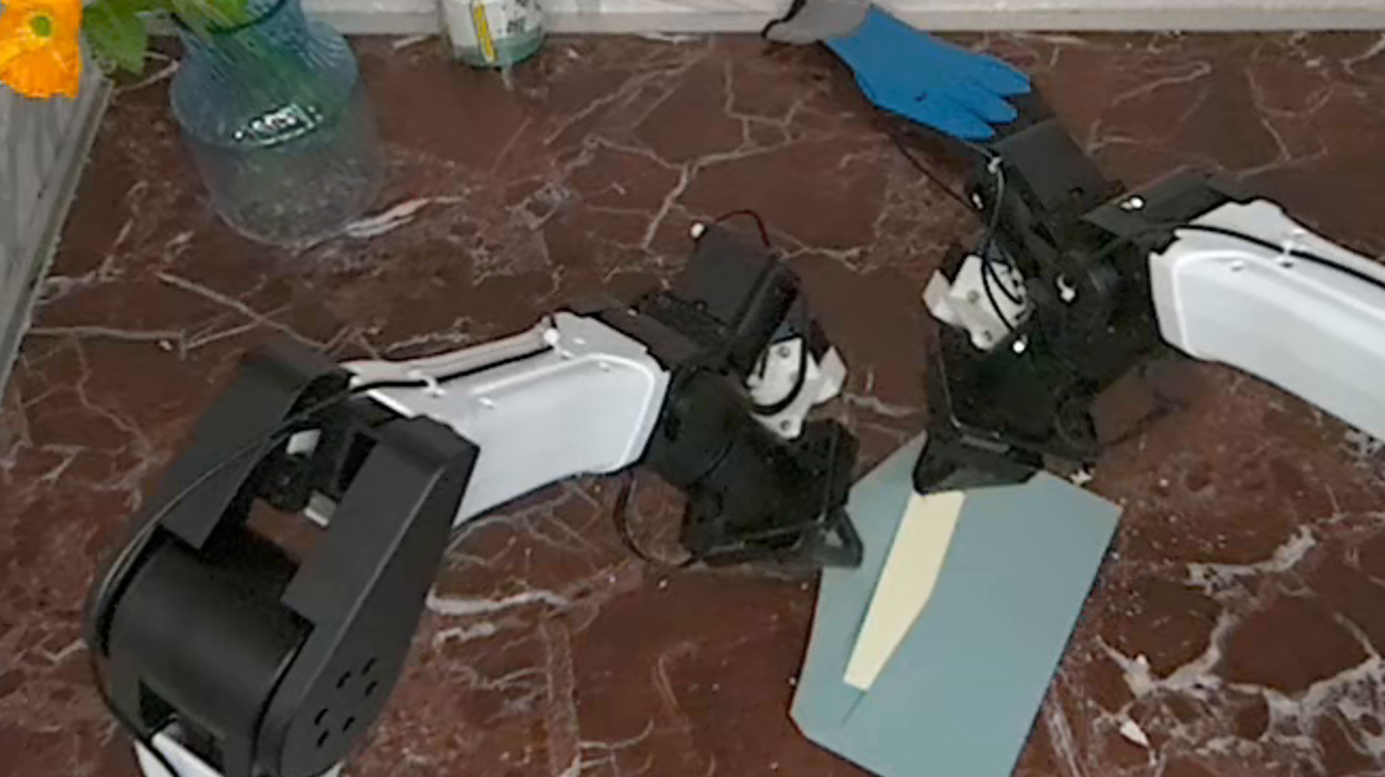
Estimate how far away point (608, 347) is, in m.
0.72
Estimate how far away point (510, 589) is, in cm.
93.7
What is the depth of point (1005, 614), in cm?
92.8
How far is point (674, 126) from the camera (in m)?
1.17
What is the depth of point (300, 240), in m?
1.10
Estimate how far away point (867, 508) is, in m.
0.95
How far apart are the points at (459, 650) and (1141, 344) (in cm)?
45.5
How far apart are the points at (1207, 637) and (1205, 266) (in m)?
0.35
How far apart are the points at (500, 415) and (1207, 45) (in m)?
0.80
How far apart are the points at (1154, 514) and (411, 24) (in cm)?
67.3
